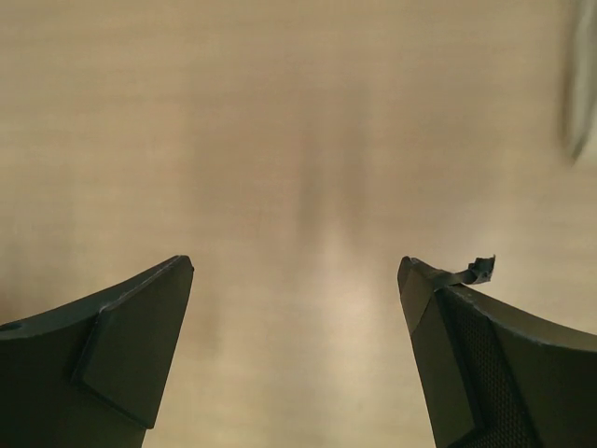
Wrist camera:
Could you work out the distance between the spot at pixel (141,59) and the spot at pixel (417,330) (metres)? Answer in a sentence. That's roughly 0.360 m.
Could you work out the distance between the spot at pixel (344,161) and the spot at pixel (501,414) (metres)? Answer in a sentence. That's roughly 0.262 m.
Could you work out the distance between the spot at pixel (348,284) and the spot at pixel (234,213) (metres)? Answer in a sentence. That's roughly 0.122 m.
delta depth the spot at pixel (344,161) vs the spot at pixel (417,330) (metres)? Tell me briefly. Roughly 0.190 m farther from the camera.
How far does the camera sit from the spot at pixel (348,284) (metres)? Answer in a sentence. It's about 0.320 m away.
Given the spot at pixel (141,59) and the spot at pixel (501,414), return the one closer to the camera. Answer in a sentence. It's the spot at pixel (501,414).
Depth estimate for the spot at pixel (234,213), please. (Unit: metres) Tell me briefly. Looks like 0.340 m.
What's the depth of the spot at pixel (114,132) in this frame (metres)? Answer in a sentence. Its depth is about 0.363 m.
